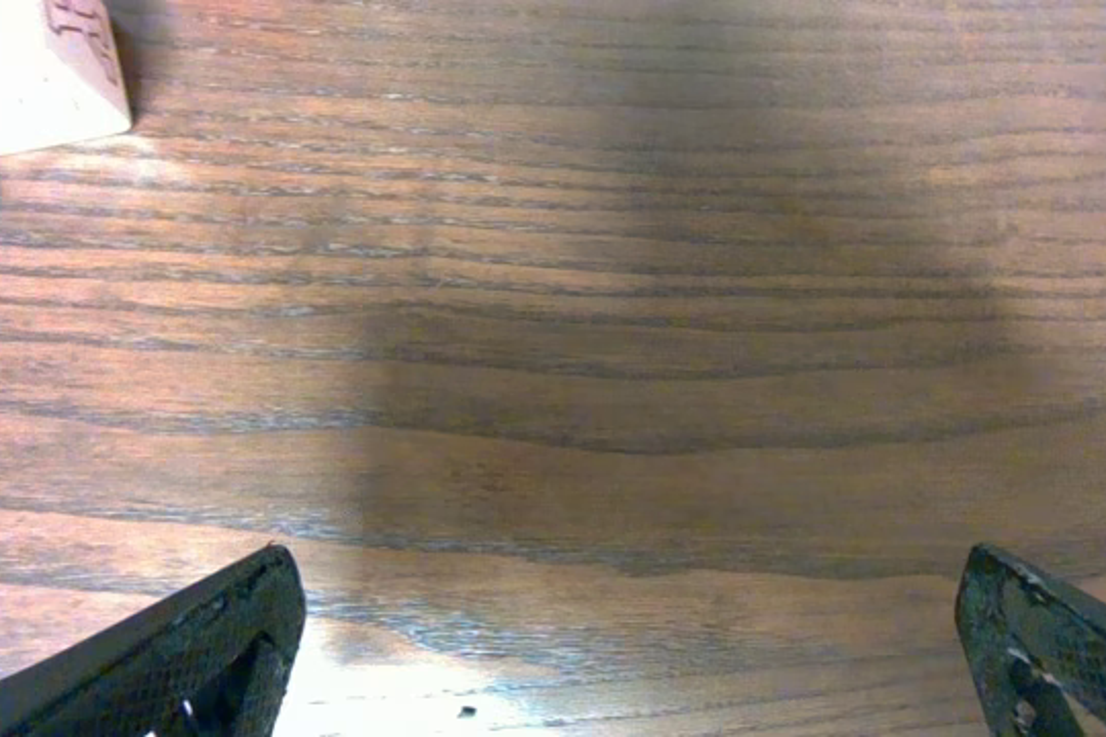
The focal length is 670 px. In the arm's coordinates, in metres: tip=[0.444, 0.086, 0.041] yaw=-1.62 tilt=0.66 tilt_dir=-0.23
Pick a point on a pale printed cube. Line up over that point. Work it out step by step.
Pale printed cube: pixel (48, 99)
Spot straight below the gripper: (587, 578)
Offset right in the image ≈ -0.110 m
Offset up in the image ≈ 0.093 m
Image right, in the arm's axes = (cos(yaw), sin(yaw)) = (cos(-1.62), sin(-1.62)) = (-0.049, -0.999)
Image up, in the arm's axes = (-sin(yaw), cos(yaw)) = (0.999, -0.049)
Move = offset right · image right + offset up · image up = -0.110 · (-0.049, -0.999) + 0.093 · (0.999, -0.049) = (0.098, 0.105) m
Target = tip + move = (0.444, 0.086) + (0.098, 0.105) = (0.542, 0.191) m
Distance to move = √(0.098² + 0.105²) = 0.144 m
Lined up to begin with (within 0.02 m)? 0.144 ≥ 0.02, so no
